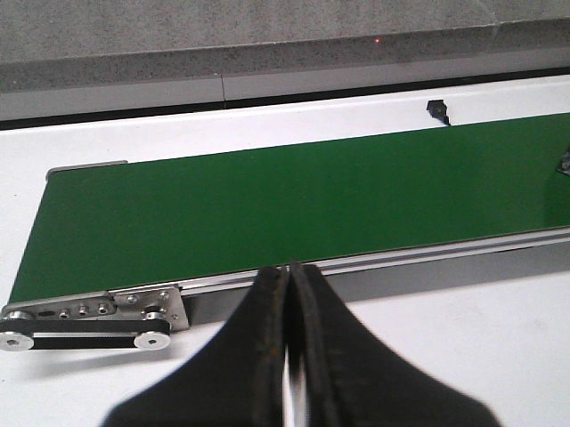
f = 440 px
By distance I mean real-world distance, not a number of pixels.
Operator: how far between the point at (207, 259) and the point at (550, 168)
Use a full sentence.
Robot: distance from the point at (207, 259) to the point at (550, 168) is roughly 33.2 centimetres
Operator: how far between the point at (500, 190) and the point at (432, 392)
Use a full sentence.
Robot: distance from the point at (500, 190) to the point at (432, 392) is roughly 38.6 centimetres
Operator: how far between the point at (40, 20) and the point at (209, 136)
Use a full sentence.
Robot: distance from the point at (40, 20) to the point at (209, 136) is roughly 29.1 centimetres
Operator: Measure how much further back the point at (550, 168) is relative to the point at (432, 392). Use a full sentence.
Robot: The distance from the camera to the point at (550, 168) minus the distance to the point at (432, 392) comes out to 36.0 centimetres.
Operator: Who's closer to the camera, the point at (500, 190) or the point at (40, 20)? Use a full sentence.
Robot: Between the point at (500, 190) and the point at (40, 20), the one more in the foreground is the point at (500, 190).
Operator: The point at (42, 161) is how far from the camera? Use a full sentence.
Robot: Looking through the camera, the point at (42, 161) is about 55.2 centimetres away.
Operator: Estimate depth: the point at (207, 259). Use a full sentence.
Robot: Along the camera's viewing axis, the point at (207, 259) is 35.7 centimetres out.
